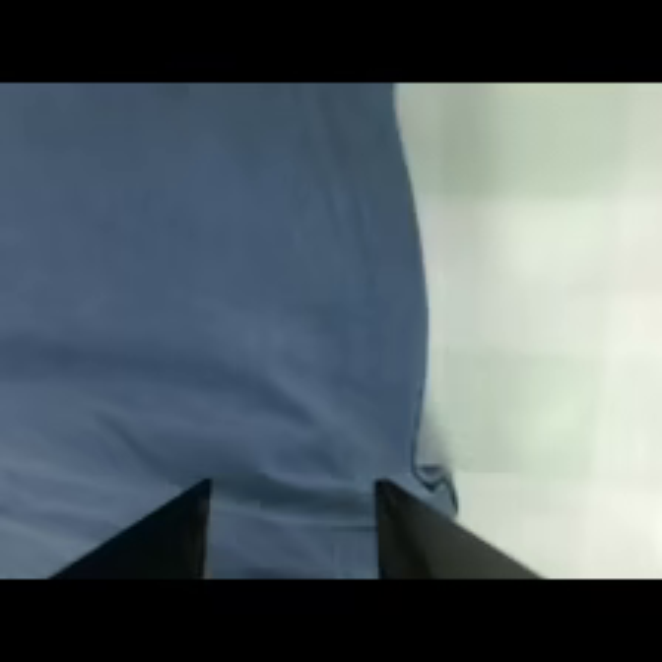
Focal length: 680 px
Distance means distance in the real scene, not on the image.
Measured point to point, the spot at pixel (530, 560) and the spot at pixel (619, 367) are 7.9 cm apart.
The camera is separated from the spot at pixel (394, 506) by 17.3 cm.
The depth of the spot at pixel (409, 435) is 22.6 cm.
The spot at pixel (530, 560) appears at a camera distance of 23.2 cm.
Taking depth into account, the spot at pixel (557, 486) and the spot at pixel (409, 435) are 4.9 cm apart.
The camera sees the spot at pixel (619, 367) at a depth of 19.0 cm.
